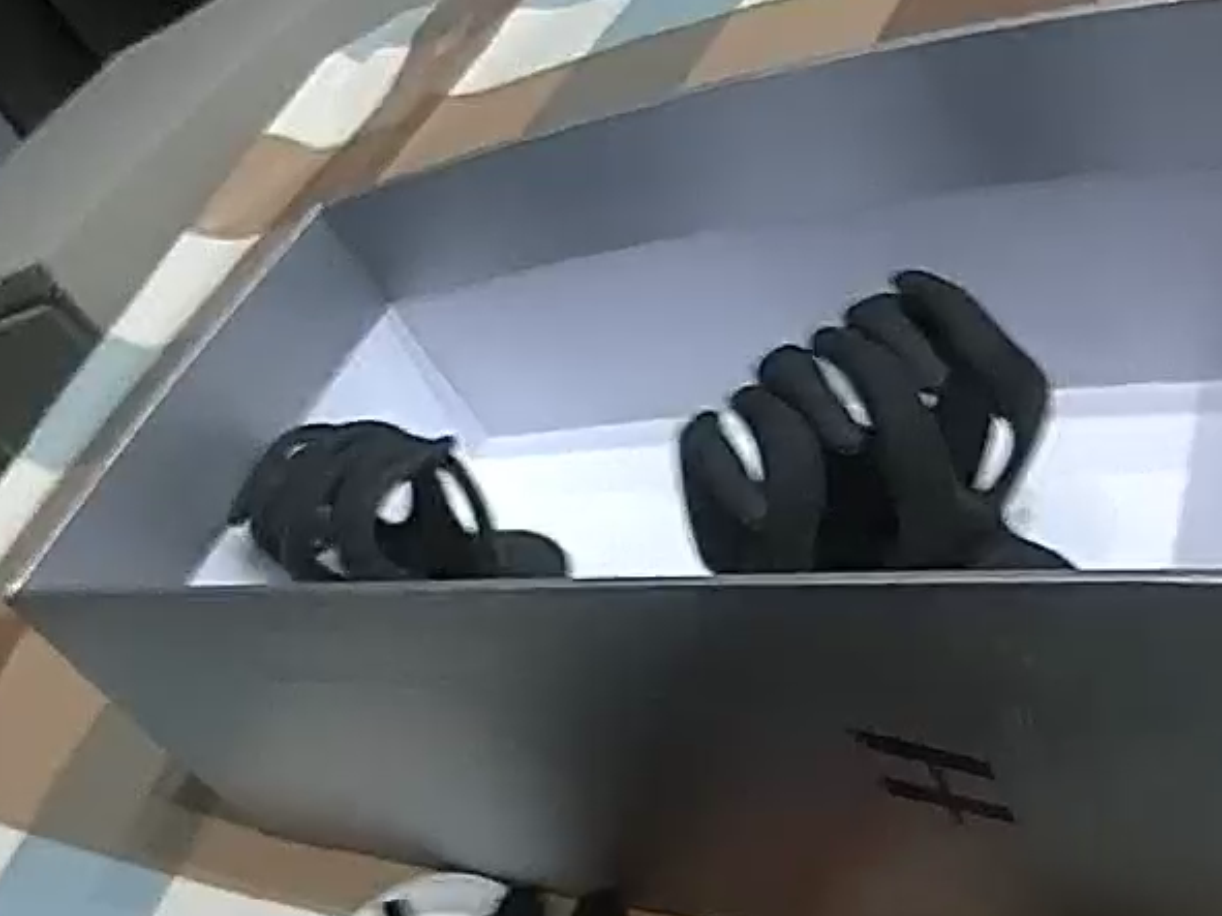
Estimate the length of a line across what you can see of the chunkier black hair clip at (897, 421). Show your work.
Actual size ≈ 4.3 cm
Endpoints: (687, 423), (1042, 420)
Size in the image = sqrt((1042 - 687)^2 + (423 - 420)^2) = 355 px
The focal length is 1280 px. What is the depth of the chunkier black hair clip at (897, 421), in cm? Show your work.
Distance = focal length * actual size / size in the image = 1280 * 4.3 / 355 = 15.5 cm
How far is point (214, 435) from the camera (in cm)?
20.5
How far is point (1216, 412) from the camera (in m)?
0.169
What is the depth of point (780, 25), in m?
0.348
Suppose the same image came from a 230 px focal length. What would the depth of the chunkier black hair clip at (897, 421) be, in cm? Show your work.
Distance = focal length * actual size / size in the image = 230 * 4.3 / 355 = 2.8 cm
